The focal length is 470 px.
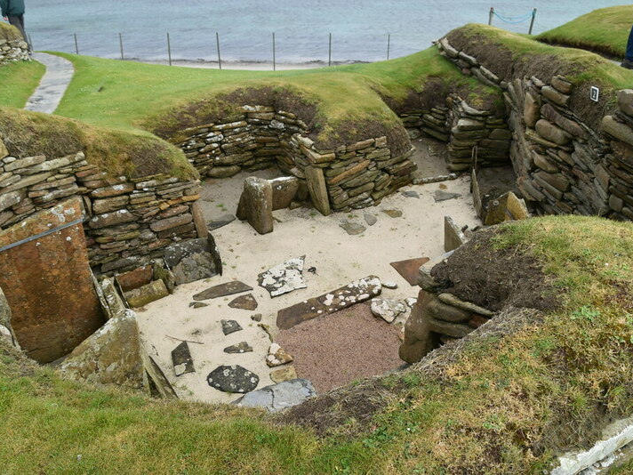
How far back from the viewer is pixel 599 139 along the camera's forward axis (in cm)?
954

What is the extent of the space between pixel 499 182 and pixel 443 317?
10235mm

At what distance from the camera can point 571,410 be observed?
12.7 feet

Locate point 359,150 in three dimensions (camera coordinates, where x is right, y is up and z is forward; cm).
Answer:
(117, 236, 1289)

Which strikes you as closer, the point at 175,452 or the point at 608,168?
the point at 175,452

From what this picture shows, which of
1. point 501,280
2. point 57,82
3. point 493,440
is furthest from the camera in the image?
point 57,82

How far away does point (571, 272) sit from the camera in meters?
5.12

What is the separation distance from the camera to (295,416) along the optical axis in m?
4.29

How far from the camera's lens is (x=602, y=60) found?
36.2ft

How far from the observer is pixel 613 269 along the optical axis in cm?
507

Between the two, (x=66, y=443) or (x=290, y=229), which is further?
(x=290, y=229)

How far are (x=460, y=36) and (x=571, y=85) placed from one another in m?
7.92

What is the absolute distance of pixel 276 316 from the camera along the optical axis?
941 centimetres

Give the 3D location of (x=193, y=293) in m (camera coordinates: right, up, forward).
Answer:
(-2.60, -1.17, 9.97)

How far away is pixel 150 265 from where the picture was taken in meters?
10.3

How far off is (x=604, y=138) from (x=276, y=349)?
749 cm

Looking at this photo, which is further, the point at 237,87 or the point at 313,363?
the point at 237,87

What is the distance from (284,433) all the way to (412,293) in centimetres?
636

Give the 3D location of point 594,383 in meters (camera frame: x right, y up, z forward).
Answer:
(2.34, -1.23, 4.01)

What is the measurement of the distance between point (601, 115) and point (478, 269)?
6.15 meters

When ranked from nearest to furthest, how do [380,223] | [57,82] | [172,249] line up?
[172,249] → [380,223] → [57,82]

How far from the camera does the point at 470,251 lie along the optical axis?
20.1 feet

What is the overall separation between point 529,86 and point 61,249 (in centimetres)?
1146
